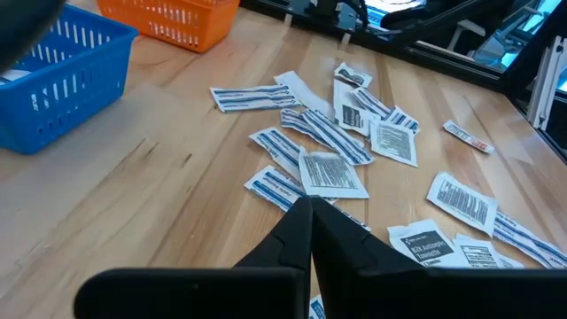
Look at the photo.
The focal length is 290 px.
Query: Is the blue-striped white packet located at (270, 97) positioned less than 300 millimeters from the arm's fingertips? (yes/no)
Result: Yes
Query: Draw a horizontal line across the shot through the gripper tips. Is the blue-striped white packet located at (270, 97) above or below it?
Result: Above
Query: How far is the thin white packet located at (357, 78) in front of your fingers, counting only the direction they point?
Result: 30.7 centimeters
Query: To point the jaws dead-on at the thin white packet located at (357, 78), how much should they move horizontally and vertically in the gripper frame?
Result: Right by 8.6 centimeters, then up by 3.0 centimeters
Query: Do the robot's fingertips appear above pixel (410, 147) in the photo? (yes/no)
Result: No
